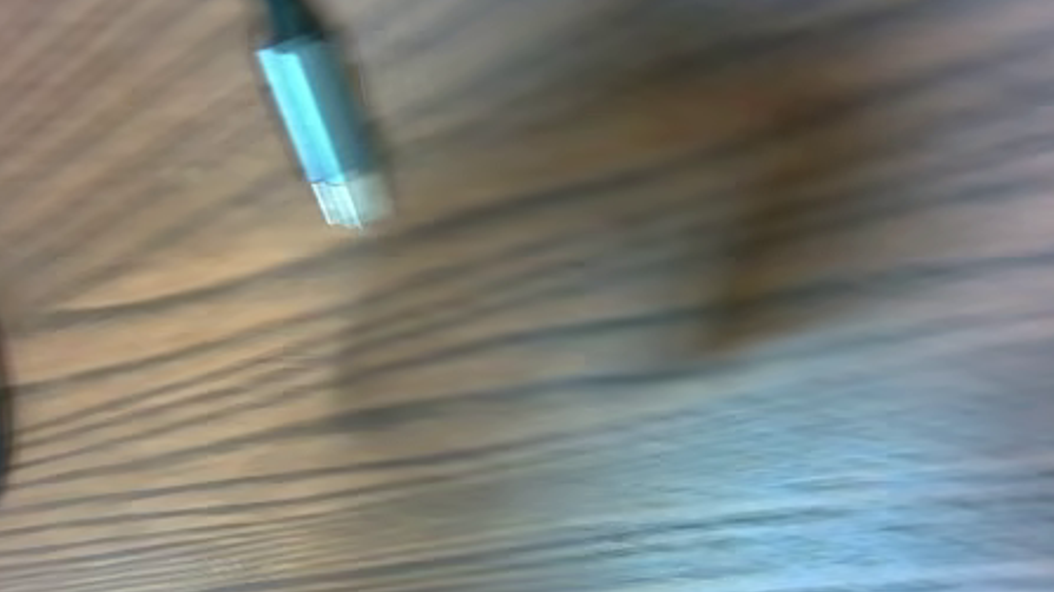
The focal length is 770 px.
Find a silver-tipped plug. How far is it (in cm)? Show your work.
Position in the image: (310, 83)
Opposite edges: (292, 39), (367, 225)
Apparent size = sqrt((367 - 292)^2 + (225 - 39)^2) = 201 px
Physical size: about 3.1 cm
Distance = focal length * physical size / apparent size = 770 * 3.1 / 201 = 11.9 cm
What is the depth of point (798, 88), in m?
0.101
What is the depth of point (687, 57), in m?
0.103
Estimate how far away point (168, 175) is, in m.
0.137
